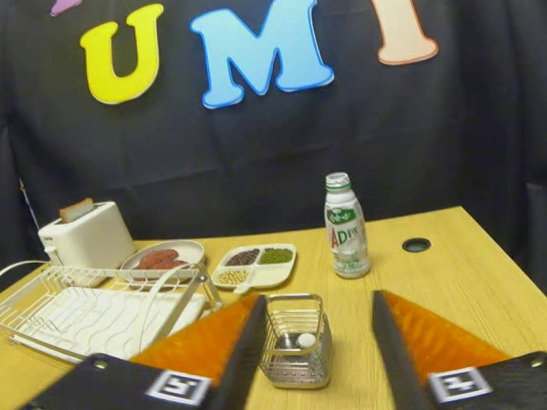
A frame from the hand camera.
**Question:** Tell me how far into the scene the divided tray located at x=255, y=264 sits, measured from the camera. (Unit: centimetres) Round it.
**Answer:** 61 cm.

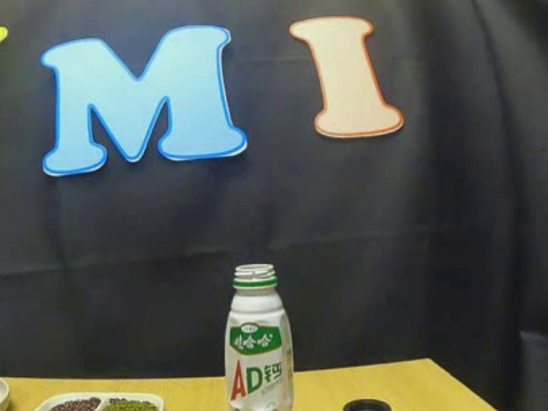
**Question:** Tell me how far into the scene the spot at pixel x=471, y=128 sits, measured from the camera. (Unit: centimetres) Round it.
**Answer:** 77 cm.

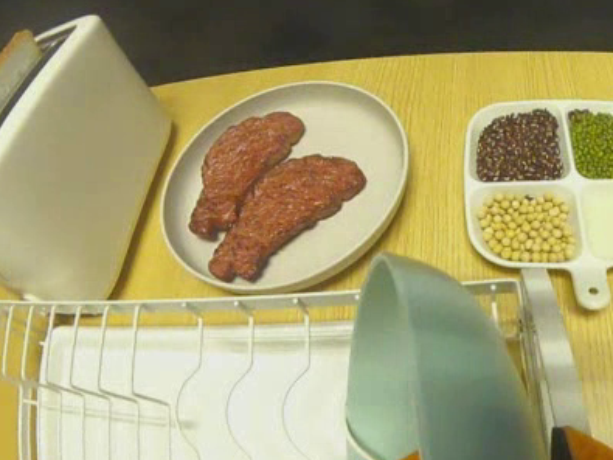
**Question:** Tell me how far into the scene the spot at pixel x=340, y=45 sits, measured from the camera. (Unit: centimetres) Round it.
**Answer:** 56 cm.

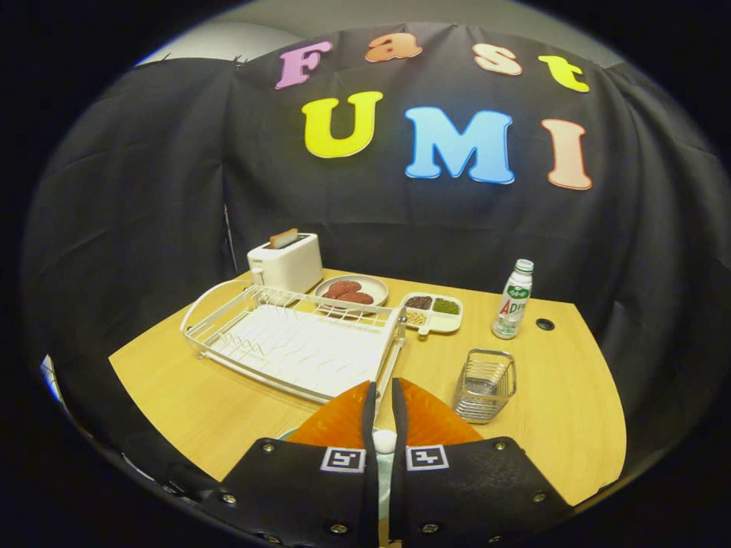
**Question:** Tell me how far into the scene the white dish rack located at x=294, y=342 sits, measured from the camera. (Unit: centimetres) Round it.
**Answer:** 49 cm.

